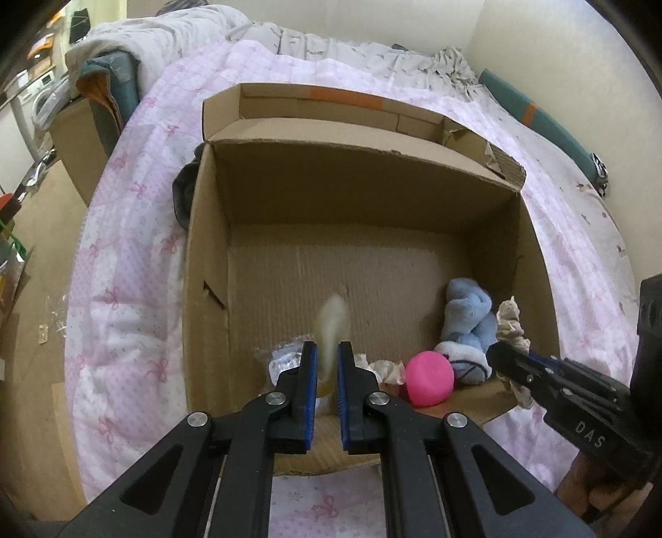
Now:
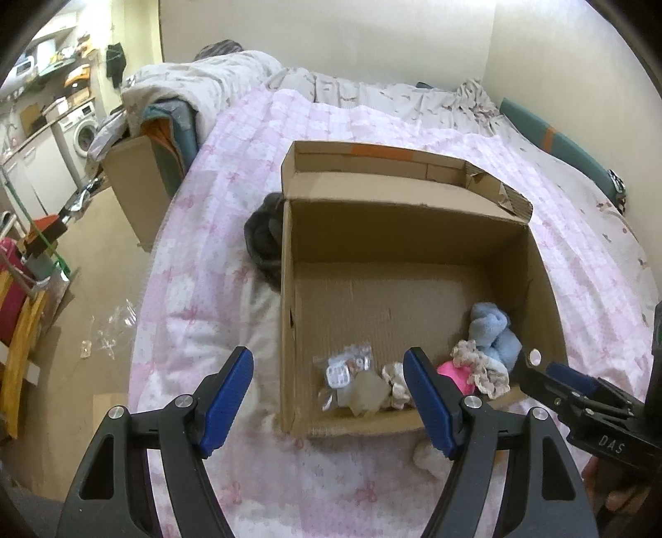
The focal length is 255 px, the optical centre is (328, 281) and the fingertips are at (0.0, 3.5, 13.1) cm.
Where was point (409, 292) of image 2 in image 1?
[375, 263]
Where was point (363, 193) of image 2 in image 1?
[315, 134]
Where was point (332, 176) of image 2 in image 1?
[279, 121]
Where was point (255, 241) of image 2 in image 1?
[185, 200]
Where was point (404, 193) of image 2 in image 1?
[370, 140]
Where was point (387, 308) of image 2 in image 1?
[347, 283]
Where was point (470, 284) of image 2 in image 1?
[448, 256]
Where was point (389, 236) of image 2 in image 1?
[348, 191]
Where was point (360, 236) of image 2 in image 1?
[311, 191]
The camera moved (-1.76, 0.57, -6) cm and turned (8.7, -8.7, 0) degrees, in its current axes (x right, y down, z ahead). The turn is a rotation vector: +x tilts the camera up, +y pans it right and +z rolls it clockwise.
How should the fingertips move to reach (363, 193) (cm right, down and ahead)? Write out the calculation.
Match in image 1: (315, 134)
Lens distortion: too large to triangulate
Depth by eye ≈ 23.4 cm
Right of the camera ≈ 3.5 cm
Down from the camera ≈ -8.4 cm
Offset = (right, down, depth) - fingertips = (3.5, -8.4, 23.4) - (0.0, 3.5, 13.1) = (3.5, -11.9, 10.3) cm
Would closing now pinch that exact spot? no
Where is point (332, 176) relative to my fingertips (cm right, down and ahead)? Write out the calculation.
Match in image 1: (279, 121)
Lens distortion: too large to triangulate
Depth by eye ≈ 30.8 cm
Right of the camera ≈ 0.5 cm
Down from the camera ≈ -13.4 cm
Offset = (right, down, depth) - fingertips = (0.5, -13.4, 30.8) - (0.0, 3.5, 13.1) = (0.5, -16.9, 17.7) cm
Would closing now pinch that exact spot? no
